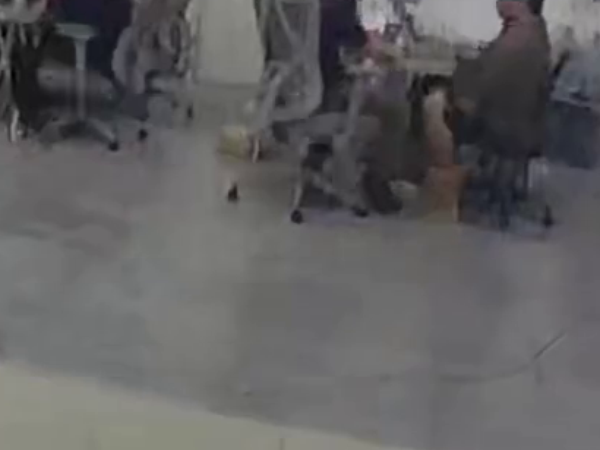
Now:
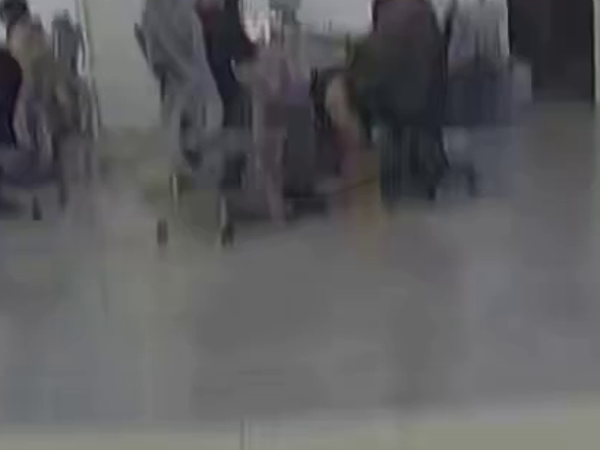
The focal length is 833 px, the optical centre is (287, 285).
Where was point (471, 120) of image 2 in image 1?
[559, 157]
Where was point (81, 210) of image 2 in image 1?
[158, 151]
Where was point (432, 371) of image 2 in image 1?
[466, 403]
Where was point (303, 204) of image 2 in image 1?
[378, 202]
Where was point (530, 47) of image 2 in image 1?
out of view
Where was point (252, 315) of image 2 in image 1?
[303, 303]
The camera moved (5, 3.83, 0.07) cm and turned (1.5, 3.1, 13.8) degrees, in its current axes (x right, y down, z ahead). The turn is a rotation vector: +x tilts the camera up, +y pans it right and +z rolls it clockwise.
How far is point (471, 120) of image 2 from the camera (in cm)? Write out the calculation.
Same point in image 1: (559, 157)
Lens distortion: too large to triangulate
Depth ≈ 598.3 cm
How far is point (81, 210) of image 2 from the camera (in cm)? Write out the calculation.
Same point in image 1: (158, 151)
Lens distortion: small
Corrected for the turn = (158, 151) rotated by (-1.5, -3.1, -13.8) degrees = (86, 212)
Parallax in x = 86 − 81 = 5 px, too small to triangulate
Depth ≈ 465.9 cm
